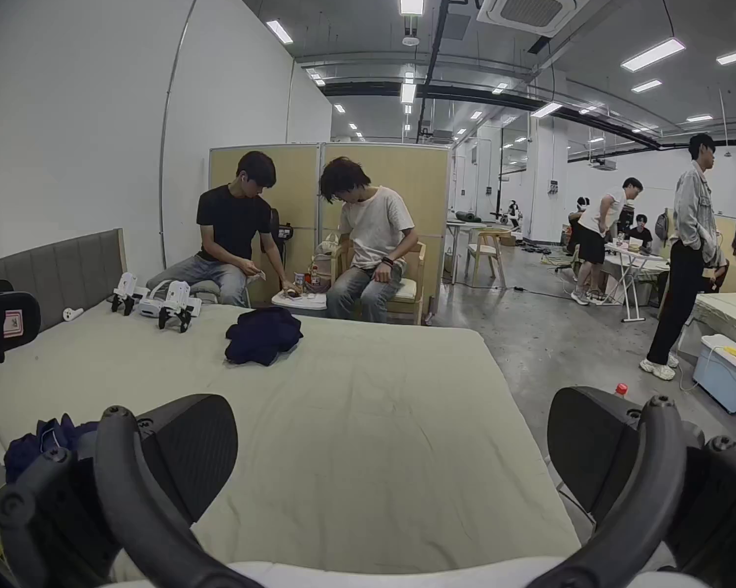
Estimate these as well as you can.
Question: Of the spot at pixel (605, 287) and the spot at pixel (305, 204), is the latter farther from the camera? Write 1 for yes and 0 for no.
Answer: 0

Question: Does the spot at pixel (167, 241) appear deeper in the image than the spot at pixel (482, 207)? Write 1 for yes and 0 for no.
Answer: 0

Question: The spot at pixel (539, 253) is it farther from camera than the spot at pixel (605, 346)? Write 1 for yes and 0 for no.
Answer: 1

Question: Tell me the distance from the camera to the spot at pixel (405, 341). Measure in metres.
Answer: roughly 1.06 m

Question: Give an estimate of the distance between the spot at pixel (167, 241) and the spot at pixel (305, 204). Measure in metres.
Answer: roughly 1.13 m

